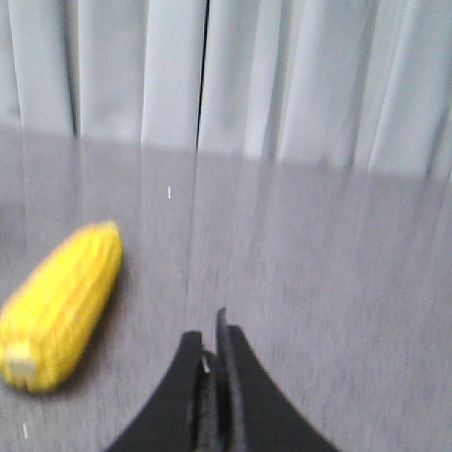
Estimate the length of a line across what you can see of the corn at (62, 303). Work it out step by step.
Real span ≈ 5.1 cm
Opposite edges: (23, 284), (96, 320)
Span in pixels = √((96 - 23)² + (320 - 284)²) = 81 px
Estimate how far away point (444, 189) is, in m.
0.720
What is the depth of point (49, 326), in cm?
28.0
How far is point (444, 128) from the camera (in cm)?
74.5
